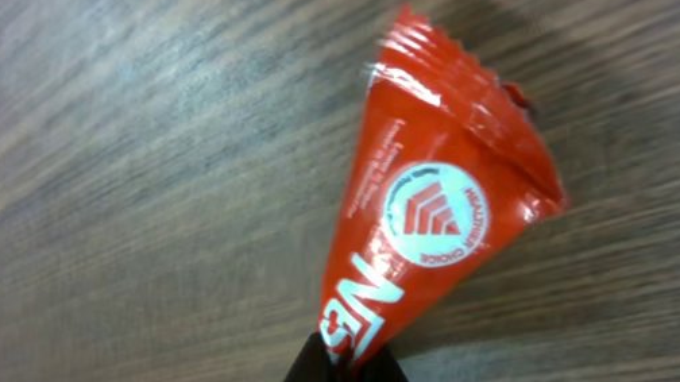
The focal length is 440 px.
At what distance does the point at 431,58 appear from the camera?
6.6cm

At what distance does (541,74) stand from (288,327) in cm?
7.5

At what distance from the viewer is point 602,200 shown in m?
0.072

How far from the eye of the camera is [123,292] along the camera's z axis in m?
0.115

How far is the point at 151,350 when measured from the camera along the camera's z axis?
0.121 metres

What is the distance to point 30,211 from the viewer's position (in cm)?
11.3

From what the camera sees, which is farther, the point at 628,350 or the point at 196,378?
the point at 196,378

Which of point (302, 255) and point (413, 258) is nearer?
point (413, 258)

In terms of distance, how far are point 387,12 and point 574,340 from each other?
0.070 m

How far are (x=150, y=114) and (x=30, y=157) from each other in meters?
0.039

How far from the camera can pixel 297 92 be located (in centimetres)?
8.0

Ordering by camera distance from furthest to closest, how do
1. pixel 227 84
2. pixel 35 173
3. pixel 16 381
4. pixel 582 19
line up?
pixel 16 381
pixel 35 173
pixel 227 84
pixel 582 19

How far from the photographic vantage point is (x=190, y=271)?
10.5 centimetres

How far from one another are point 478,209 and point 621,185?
0.087 feet

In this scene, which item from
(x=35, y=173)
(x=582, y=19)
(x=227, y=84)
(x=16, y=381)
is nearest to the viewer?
(x=582, y=19)

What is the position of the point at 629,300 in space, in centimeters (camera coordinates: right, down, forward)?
(5.2, 2.0, 7.7)

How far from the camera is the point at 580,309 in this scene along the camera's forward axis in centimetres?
8.0

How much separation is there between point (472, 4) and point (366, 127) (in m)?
0.025

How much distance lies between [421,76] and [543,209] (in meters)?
0.027

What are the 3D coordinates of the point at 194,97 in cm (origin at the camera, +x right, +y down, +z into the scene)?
(-2.9, -1.8, 8.7)

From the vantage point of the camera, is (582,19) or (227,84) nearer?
(582,19)

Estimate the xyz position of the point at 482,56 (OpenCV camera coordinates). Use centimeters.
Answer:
(2.3, -2.1, 6.9)

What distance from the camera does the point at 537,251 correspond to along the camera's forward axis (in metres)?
0.079
